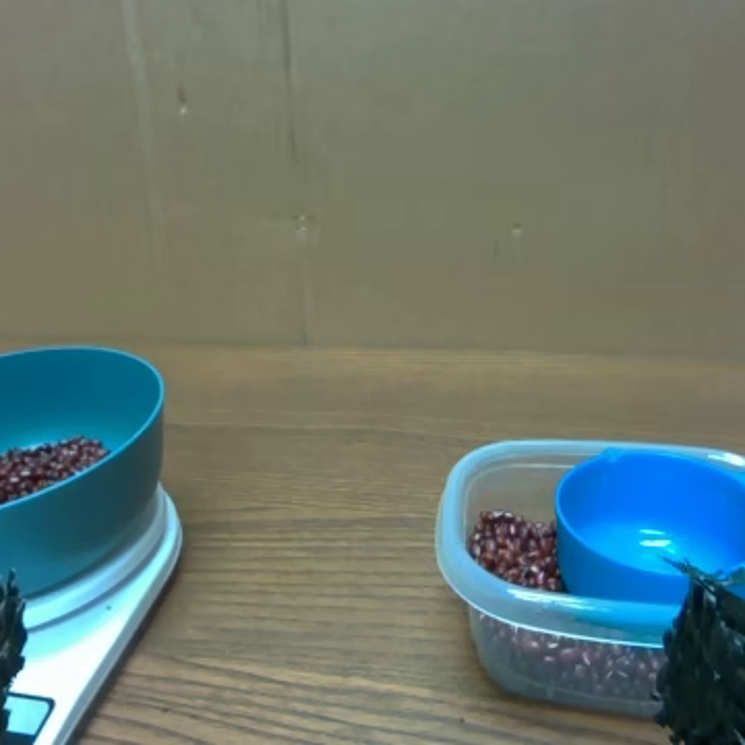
Which way is the scale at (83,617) from the fingertips, left or right, and how far? Answer in a sentence. -> In the left-right direction, the scale is displaced from the claw by 12.7 centimeters to the left.
Tell me the gap between the fingertips and the small blue scoop. Answer in a sentence. -> The straight-line distance between the gripper tips and the small blue scoop is 27.6 centimeters.
Tool tip moves 20 centimeters along its heading. Still short of the bowl at (34,396) afterwards? Write 1 for yes and 0 for no. -> 1
You're trying to reach the bowl at (34,396). Move left or right? Answer in a sentence. -> Measured against the claw, the bowl at (34,396) lies left.
